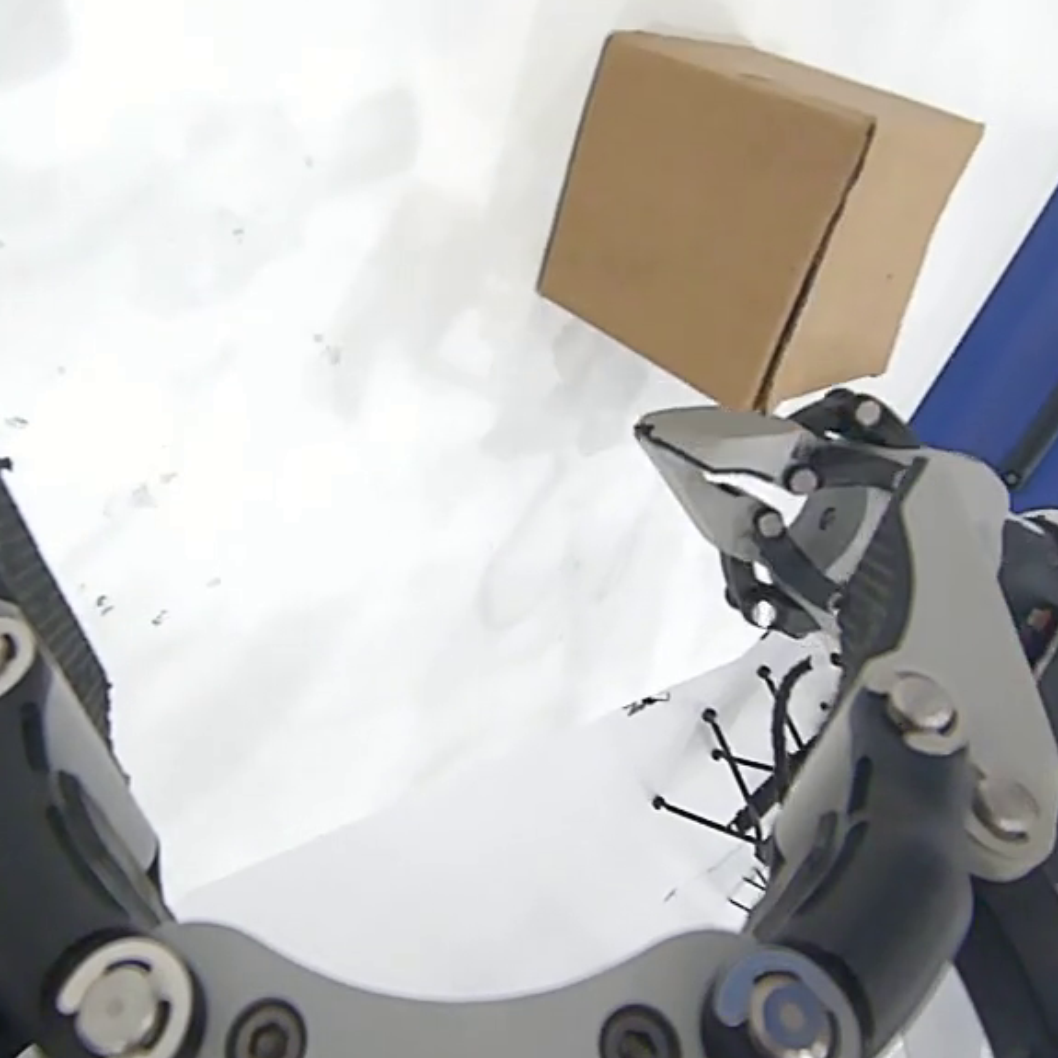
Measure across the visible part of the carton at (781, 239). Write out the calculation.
True size ≈ 11.2 cm
Edges: (568, 168), (915, 284)
Apparent size = √((915 − 568)² + (284 − 168)²) = 366 px
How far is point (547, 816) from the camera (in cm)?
336.4
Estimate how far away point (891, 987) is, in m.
0.061
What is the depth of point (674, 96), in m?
0.236
